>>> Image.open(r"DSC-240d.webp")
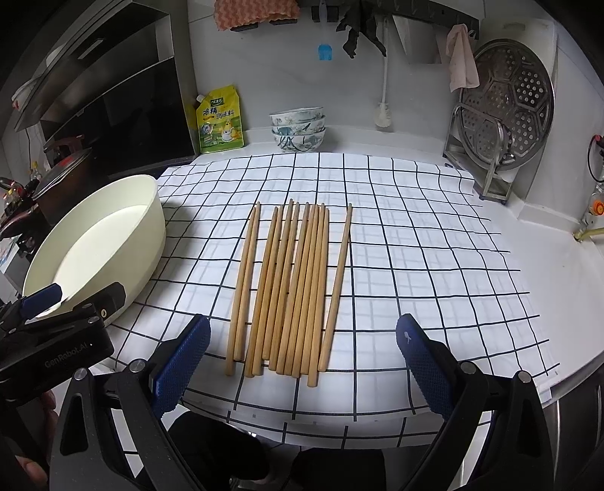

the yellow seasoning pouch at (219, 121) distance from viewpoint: 502 millimetres
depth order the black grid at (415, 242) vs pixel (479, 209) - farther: pixel (479, 209)
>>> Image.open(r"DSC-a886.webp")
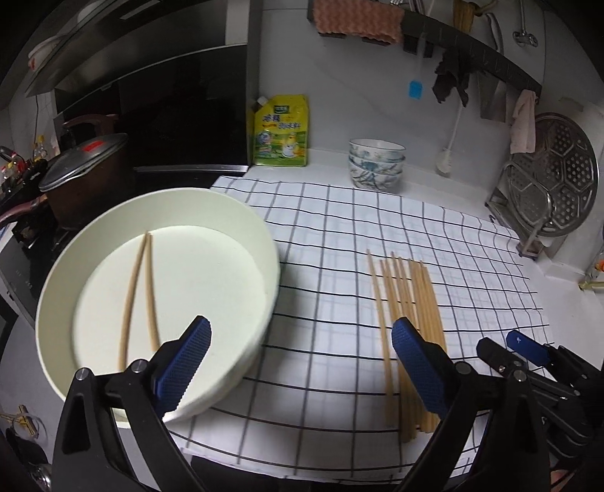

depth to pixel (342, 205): 400 millimetres
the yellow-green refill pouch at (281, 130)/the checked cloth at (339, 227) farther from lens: the yellow-green refill pouch
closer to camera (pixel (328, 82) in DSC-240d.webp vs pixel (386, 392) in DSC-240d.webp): pixel (386, 392) in DSC-240d.webp
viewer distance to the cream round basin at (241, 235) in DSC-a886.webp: 276 millimetres
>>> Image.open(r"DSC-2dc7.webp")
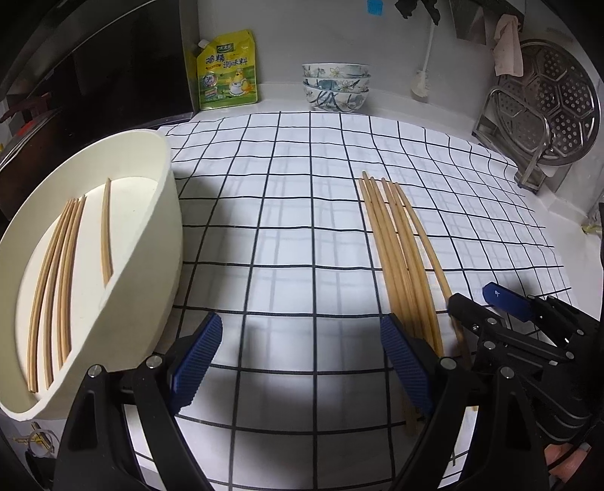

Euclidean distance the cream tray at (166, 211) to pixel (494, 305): 259 millimetres
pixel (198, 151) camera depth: 273 millimetres
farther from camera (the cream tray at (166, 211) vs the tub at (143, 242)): the cream tray
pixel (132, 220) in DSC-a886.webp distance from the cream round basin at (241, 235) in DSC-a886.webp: 173 millimetres
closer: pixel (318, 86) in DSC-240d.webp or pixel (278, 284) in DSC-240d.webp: pixel (278, 284) in DSC-240d.webp
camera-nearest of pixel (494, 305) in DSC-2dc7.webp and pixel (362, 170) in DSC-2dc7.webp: pixel (494, 305) in DSC-2dc7.webp
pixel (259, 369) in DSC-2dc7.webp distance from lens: 129 millimetres
